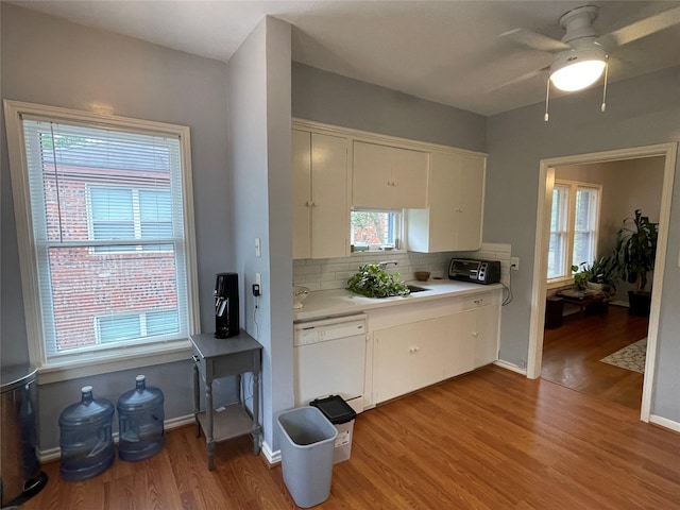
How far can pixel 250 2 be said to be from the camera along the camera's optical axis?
1.75m

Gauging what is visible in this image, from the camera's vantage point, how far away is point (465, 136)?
3486mm

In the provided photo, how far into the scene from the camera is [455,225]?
3.47m

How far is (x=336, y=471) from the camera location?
6.75 ft

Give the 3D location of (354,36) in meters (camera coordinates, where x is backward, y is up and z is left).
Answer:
(-2.09, 1.34, -0.09)

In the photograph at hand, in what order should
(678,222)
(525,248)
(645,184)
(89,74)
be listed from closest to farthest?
1. (89,74)
2. (678,222)
3. (525,248)
4. (645,184)

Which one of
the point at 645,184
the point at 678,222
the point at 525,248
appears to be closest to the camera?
the point at 678,222

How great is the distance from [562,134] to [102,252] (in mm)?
3734

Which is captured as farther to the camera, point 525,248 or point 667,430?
point 525,248

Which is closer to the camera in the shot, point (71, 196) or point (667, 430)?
point (71, 196)

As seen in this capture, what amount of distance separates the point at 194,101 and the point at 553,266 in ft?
17.9

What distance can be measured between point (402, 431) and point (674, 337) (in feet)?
6.89

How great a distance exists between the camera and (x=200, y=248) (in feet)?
7.94

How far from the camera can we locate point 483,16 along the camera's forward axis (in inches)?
73.2

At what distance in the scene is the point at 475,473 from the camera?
6.73 ft

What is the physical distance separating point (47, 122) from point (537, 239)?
12.5 feet

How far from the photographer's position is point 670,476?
2043 millimetres

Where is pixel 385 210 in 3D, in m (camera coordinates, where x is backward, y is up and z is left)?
(-3.32, 0.43, -0.44)

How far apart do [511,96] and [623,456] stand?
2858mm

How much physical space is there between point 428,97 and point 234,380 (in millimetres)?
2928

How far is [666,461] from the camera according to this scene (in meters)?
2.17

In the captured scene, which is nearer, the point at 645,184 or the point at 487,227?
the point at 487,227

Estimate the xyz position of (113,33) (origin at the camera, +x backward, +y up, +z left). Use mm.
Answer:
(-2047, 1328, 1359)
